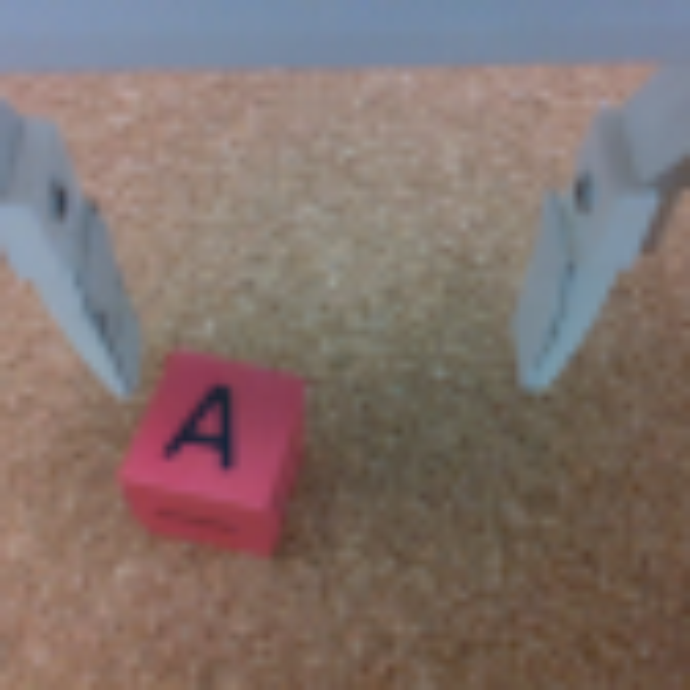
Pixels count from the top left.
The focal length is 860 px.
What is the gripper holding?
Nothing
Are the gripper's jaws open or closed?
The gripper's jaws are open.
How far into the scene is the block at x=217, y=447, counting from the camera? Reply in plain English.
That's 199 mm.
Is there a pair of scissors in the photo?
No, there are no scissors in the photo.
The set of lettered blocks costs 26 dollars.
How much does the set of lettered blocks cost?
The set of lettered blocks costs 26 dollars.
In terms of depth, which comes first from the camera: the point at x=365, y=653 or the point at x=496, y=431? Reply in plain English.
The point at x=365, y=653 is closer.
